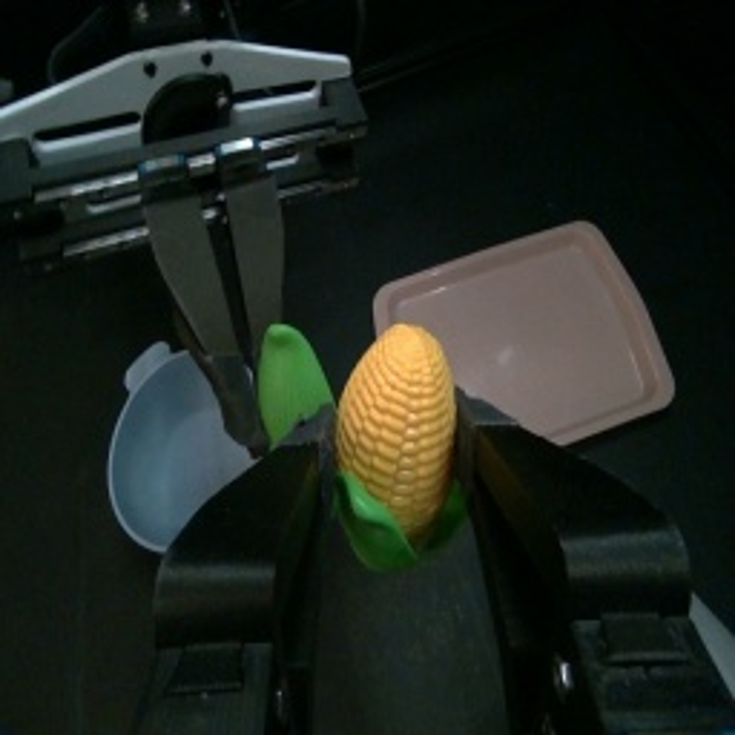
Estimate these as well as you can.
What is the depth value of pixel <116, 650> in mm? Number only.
364
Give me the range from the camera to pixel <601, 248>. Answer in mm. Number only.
458
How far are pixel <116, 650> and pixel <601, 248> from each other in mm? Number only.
526
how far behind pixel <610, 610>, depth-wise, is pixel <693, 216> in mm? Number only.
395
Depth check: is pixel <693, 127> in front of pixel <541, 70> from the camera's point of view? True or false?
True
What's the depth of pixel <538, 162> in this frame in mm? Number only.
529
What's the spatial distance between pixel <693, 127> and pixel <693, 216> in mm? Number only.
113
